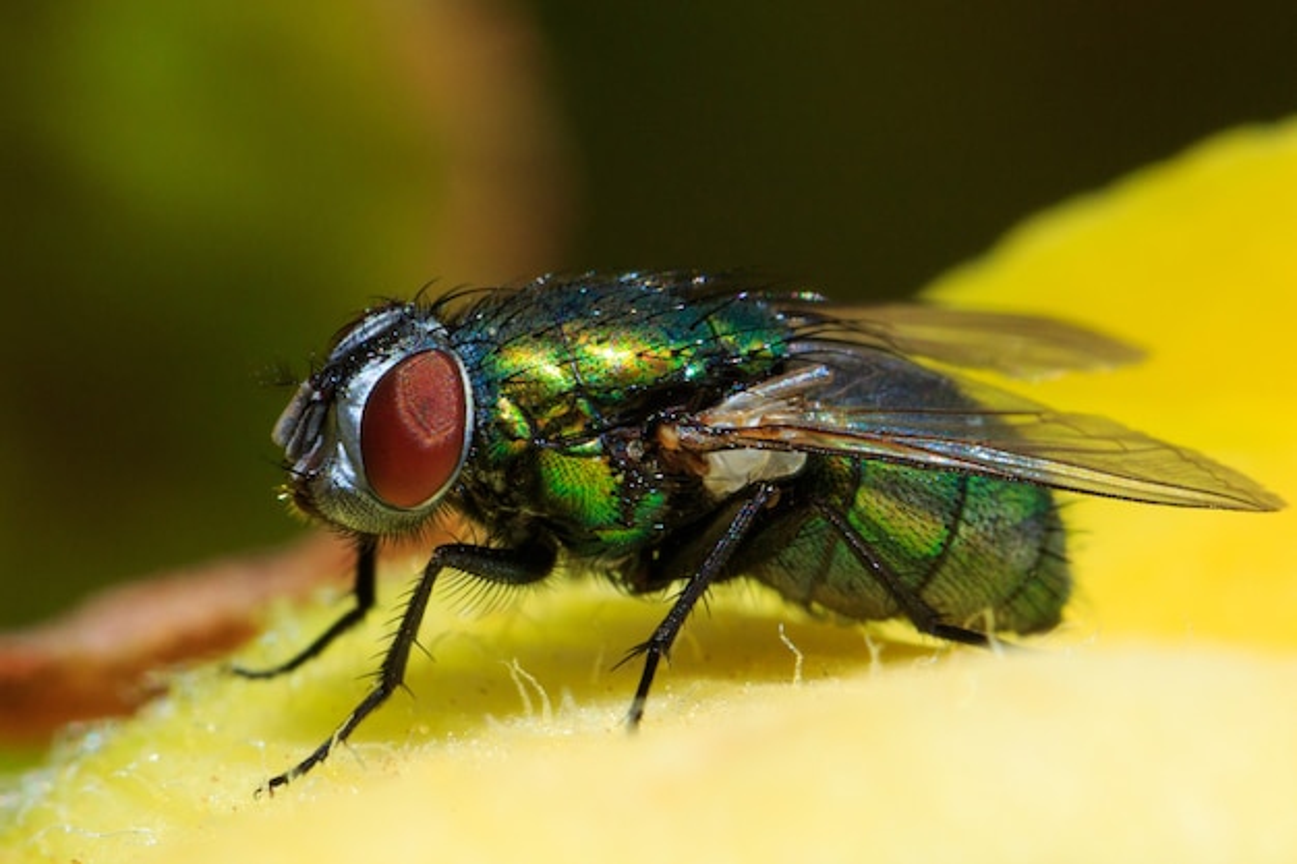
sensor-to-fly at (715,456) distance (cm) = 4
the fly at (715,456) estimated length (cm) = 1
